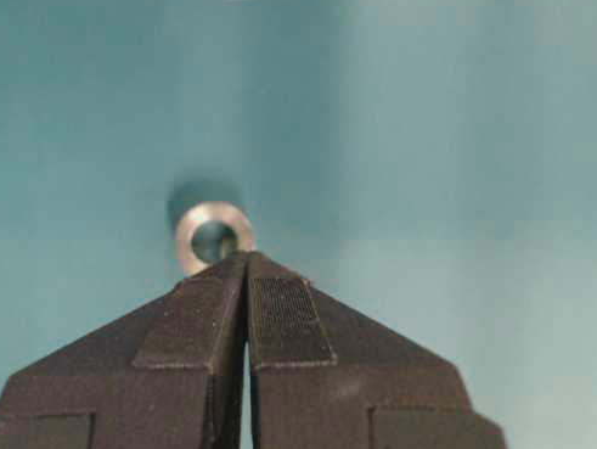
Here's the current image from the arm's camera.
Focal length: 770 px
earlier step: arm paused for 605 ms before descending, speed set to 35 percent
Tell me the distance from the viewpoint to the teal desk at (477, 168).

Approx. 0.235 m.

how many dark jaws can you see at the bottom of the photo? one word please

two

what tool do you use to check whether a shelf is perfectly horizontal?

a spirit level

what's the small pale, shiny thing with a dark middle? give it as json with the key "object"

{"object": "ring-shaped piece"}

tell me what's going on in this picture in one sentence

a dark gripper with its tips together is over a blue-green surface, right by a small round hollow piece.

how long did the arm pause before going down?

605 ms

